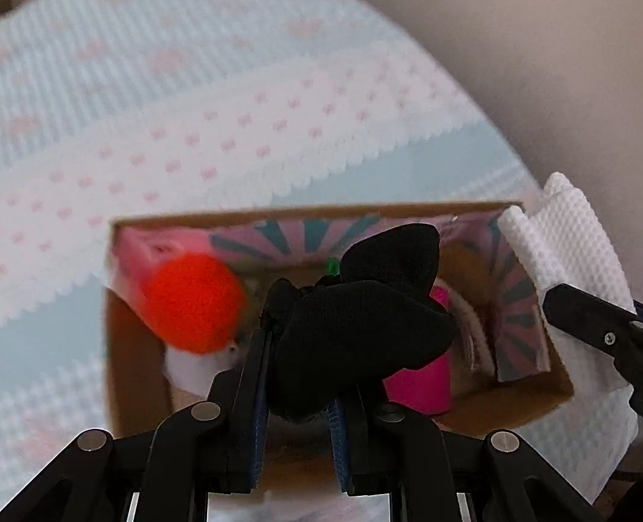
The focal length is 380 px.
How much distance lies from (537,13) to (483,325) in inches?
18.88

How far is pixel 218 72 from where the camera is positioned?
39.8 centimetres

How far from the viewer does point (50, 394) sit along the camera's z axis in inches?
9.94

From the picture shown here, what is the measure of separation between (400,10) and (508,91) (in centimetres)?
29.2

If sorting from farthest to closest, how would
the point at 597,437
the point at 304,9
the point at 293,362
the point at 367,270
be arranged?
the point at 304,9
the point at 597,437
the point at 367,270
the point at 293,362

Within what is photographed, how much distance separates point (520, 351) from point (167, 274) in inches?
11.06

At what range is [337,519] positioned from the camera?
0.257 meters

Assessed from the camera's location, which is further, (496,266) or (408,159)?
(408,159)

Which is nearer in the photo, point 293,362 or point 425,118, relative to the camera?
point 293,362

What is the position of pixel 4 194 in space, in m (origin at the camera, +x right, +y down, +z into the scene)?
(-0.344, -0.071, 0.299)

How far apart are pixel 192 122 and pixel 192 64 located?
0.318ft

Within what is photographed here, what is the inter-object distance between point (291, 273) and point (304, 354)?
23.6 cm

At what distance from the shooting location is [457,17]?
54.1 cm

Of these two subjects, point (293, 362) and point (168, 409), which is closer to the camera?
point (293, 362)

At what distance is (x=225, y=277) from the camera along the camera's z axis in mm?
256

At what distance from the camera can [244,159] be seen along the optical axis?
1.190ft

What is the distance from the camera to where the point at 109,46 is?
37.9 cm

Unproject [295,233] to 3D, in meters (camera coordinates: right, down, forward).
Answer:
(-0.018, -0.020, 0.264)

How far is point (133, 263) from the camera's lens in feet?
0.759

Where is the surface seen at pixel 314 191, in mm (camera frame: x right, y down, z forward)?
(-7, -68, 361)

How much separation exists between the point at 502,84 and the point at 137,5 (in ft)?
1.941

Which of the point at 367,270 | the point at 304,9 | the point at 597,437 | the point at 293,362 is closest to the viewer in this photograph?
the point at 293,362

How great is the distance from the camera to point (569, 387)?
22.6cm
